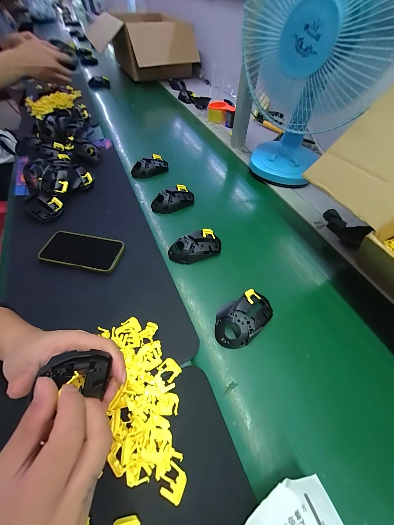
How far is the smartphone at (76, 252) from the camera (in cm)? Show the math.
Opposite edges: (44, 245), (120, 258)
Actual size across the line of sight ≈ 16.2 cm
Size in pixels = sqrt((120 - 44)^2 + (258 - 245)^2) = 77 px
Focal length ≈ 190 px
Depth = focal length * actual size / size in pixels = 190 * 16.2 / 77 = 40.0 cm
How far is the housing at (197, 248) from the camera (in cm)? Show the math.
Opposite edges: (168, 255), (219, 239)
Actual size across the line of sight ≈ 11.8 cm
Size in pixels = sqrt((219 - 168)^2 + (255 - 239)^2) = 53 px
Depth = focal length * actual size / size in pixels = 190 * 11.8 / 53 = 42.3 cm
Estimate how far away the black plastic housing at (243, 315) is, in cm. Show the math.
Opposite edges: (218, 343), (264, 296)
Actual size across the line of sight ≈ 11.6 cm
Size in pixels = sqrt((264 - 218)^2 + (343 - 296)^2) = 66 px
Depth = focal length * actual size / size in pixels = 190 * 11.6 / 66 = 33.4 cm
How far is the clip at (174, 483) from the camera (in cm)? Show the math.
Opposite edges: (171, 460), (176, 506)
Actual size across the line of sight ≈ 5.4 cm
Size in pixels = sqrt((176 - 171)^2 + (506 - 460)^2) = 46 px
Depth = focal length * actual size / size in pixels = 190 * 5.4 / 46 = 22.3 cm
